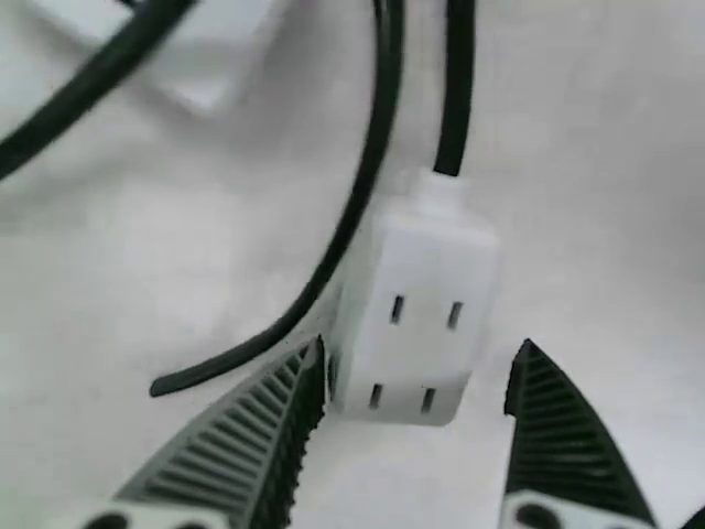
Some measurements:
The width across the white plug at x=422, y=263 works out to 0.033 m.
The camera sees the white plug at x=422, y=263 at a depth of 0.108 m.
